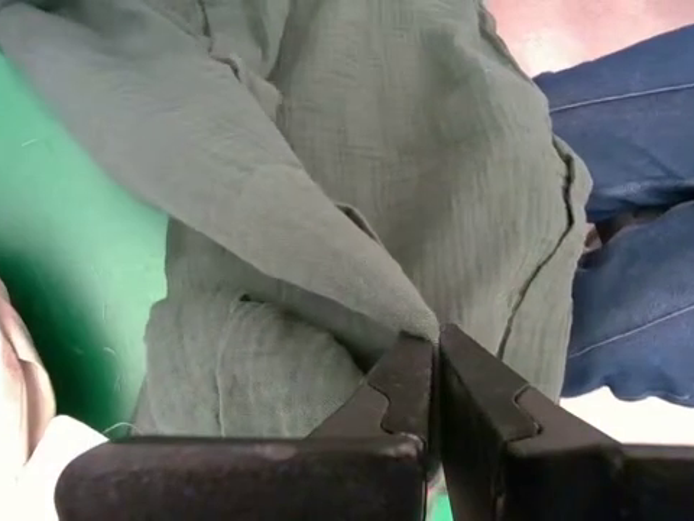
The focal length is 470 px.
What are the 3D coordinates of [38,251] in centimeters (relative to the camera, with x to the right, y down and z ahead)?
(-18.1, -0.5, 28.4)

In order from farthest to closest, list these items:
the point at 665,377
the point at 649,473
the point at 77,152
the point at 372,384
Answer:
1. the point at 665,377
2. the point at 77,152
3. the point at 372,384
4. the point at 649,473

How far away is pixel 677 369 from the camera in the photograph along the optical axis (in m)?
0.424

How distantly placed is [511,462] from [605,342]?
448 mm

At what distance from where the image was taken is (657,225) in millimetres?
478

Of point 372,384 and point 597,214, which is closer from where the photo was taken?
point 372,384

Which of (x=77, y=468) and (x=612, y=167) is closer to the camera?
(x=77, y=468)

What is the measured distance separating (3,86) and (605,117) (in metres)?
0.515

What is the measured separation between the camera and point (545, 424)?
6.0 centimetres

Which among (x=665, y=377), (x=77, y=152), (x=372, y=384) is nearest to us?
(x=372, y=384)

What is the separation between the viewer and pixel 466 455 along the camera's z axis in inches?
2.88

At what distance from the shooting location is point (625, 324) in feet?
1.440

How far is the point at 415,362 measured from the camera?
8.2cm

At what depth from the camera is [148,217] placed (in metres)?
0.294

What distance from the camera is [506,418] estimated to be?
0.204ft

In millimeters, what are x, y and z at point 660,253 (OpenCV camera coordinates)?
(321, -7, 459)

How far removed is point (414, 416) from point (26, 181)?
0.313 meters

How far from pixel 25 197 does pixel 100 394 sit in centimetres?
12.7

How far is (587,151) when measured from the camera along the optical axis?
1.584ft

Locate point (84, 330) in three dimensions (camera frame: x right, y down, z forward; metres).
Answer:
(-0.151, 0.040, 0.276)

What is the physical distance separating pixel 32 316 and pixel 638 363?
1.601 ft
